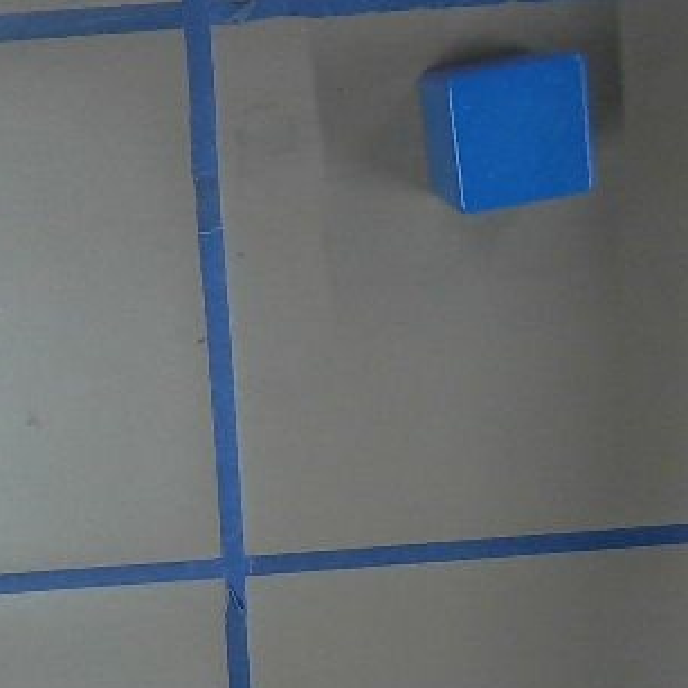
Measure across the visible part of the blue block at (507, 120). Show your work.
Actual size ≈ 5.0 cm
Endpoints: (500, 60), (518, 203)
Apparent size = √((518 - 500)² + (203 - 60)²) = 144 px
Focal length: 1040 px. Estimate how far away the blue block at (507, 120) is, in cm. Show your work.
Depth = focal length × actual size / apparent size = 1040 × 5.0 / 144 = 36.1 cm
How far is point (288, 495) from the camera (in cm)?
46.5
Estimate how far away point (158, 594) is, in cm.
47.9
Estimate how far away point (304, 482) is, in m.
0.46
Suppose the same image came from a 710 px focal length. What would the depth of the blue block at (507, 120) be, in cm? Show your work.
Depth = focal length × actual size / apparent size = 710 × 5.0 / 144 = 24.7 cm
